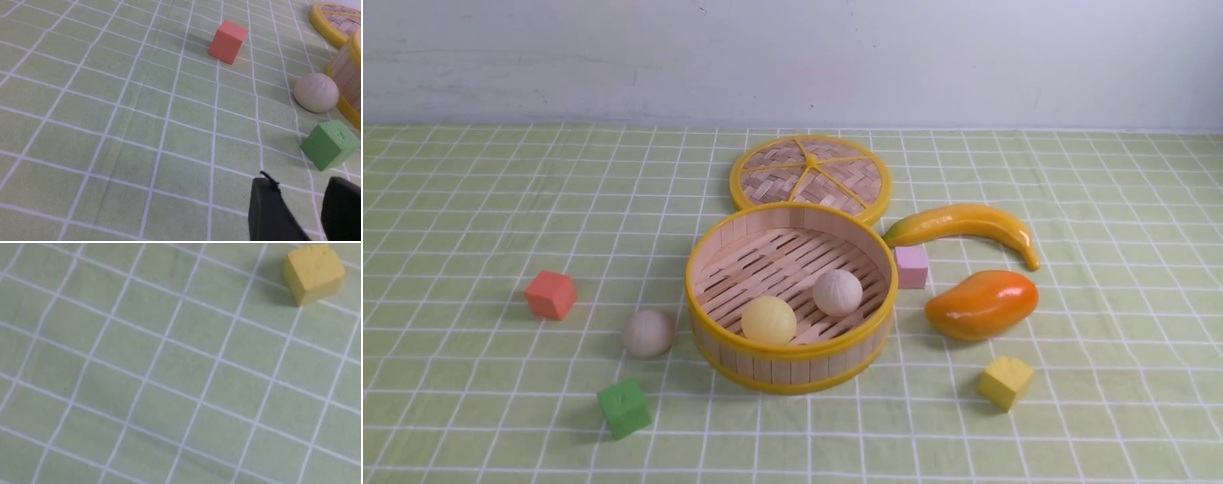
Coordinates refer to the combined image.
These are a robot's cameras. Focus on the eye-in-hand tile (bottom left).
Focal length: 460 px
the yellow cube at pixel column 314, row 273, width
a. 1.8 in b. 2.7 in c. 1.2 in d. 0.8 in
a
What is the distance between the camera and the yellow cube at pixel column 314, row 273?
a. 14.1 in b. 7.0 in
a
